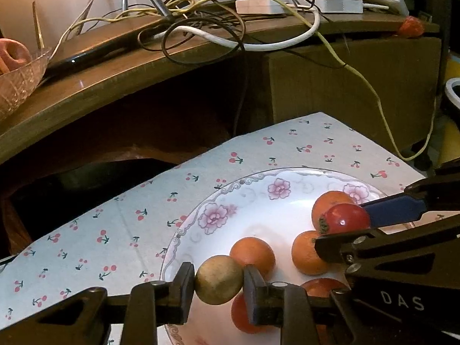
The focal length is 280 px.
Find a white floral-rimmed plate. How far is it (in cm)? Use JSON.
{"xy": [269, 205], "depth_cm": 22.9}
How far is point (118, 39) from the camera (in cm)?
29.1
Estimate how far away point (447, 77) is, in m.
0.435
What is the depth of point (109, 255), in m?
0.242
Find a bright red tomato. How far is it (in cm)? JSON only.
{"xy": [345, 217], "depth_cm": 16.4}
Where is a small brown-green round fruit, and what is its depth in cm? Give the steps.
Pixel: (218, 282)
Edges: (218, 255), (218, 304)
Size in the image = 304 - 255 = 49 px
Actual size ≈ 2.6 cm
Distance = focal length · actual size / size in the image = 280 · 2.6 / 49 = 14.9 cm
